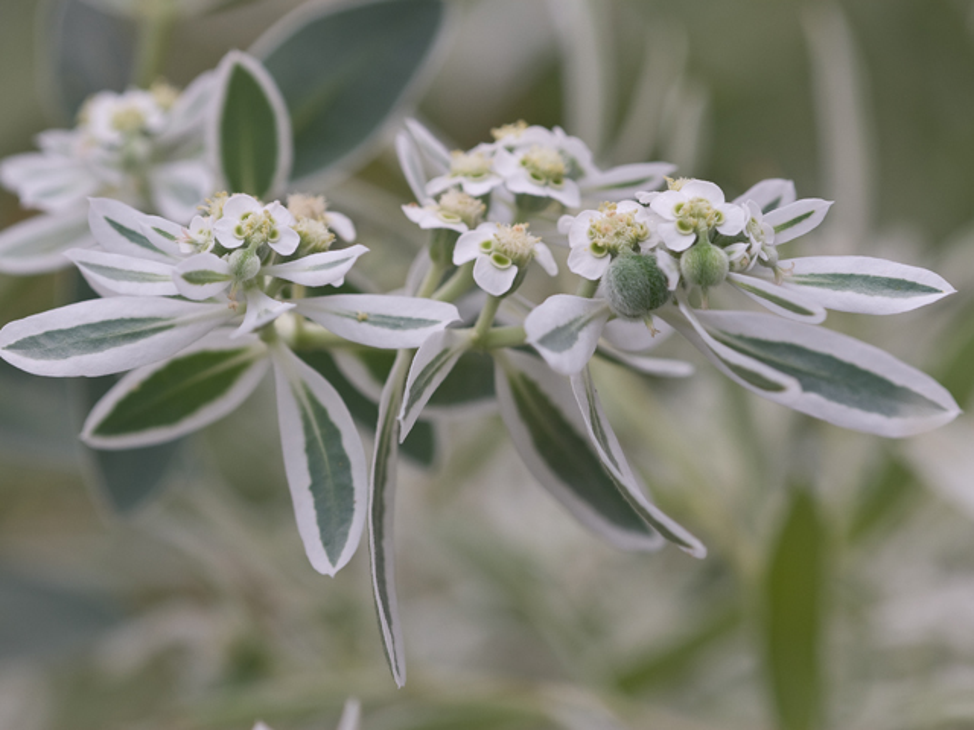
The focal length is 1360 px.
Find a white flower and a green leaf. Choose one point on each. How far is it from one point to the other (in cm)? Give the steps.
White flower: at (501, 254), depth ≈ 12.8 cm
Green leaf: at (565, 450), depth ≈ 15.0 cm
Difference in the image plane ≈ 2.1 cm
Depth difference = 15.0 − 12.8 = 2.2 cm
Distance = √(difference in the image plane² + depth difference²) = √(2.1² + 2.2²) = 3.0 cm
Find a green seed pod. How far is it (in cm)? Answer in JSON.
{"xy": [635, 286], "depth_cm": 12.1}
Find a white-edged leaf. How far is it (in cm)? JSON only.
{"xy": [387, 517], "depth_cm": 13.8}
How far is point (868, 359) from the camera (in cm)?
12.9
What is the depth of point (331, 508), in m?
0.135
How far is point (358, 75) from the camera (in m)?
0.199
